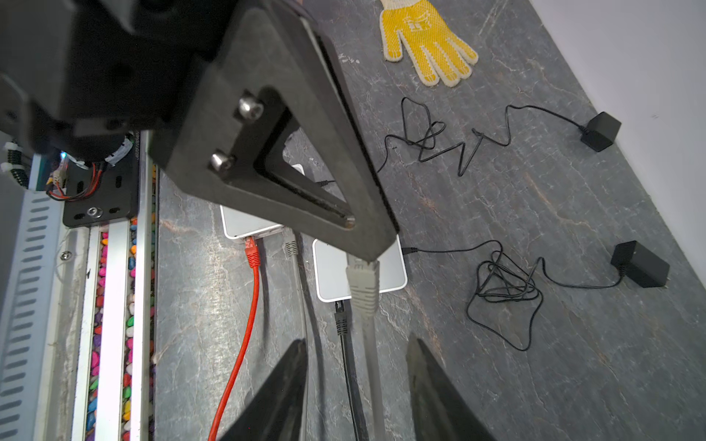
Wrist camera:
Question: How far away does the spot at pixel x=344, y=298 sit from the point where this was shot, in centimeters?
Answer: 27.2 cm

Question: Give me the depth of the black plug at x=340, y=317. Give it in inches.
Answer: 10.7 in

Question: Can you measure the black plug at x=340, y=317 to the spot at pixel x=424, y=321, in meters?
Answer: 0.102 m

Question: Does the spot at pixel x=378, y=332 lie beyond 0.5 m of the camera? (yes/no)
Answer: no

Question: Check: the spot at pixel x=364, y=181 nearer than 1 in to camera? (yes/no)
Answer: no

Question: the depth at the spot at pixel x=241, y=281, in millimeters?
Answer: 286 mm

